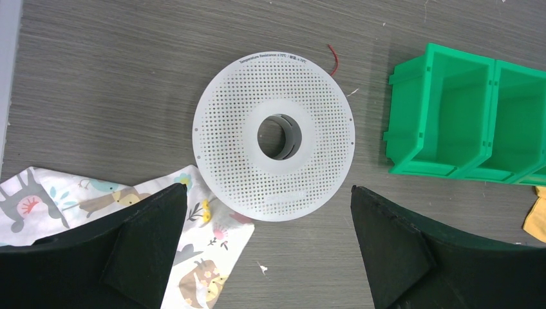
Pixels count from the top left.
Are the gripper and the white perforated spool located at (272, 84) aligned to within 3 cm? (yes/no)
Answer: no
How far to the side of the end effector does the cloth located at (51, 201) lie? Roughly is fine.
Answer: 25 cm to the left
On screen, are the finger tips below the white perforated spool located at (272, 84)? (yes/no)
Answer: yes
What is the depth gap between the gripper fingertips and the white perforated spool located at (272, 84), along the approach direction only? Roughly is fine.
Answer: about 19 cm
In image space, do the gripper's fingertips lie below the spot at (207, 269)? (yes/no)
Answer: no
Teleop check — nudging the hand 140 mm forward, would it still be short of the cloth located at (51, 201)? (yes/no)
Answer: no
